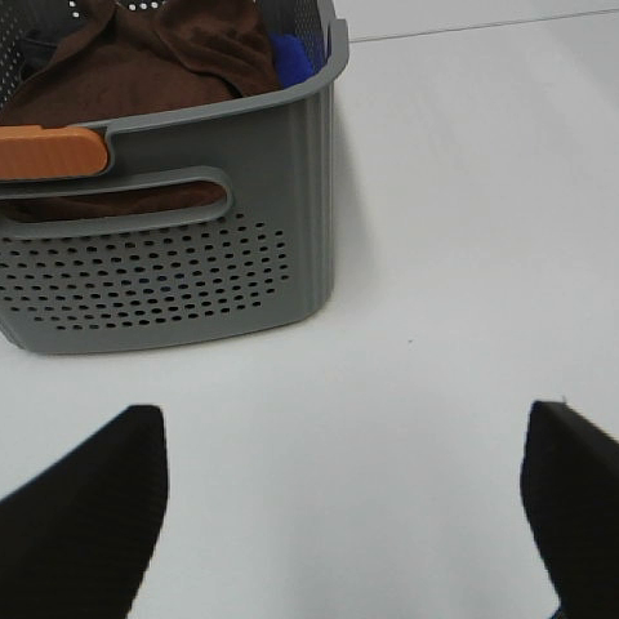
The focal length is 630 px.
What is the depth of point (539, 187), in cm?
53.9
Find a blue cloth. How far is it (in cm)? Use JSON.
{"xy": [293, 53], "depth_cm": 55.3}
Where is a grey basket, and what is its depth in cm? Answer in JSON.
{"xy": [151, 271], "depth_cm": 36.8}
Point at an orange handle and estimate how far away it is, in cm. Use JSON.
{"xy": [18, 152], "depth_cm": 28.4}
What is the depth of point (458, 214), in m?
0.519
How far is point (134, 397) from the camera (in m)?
0.412
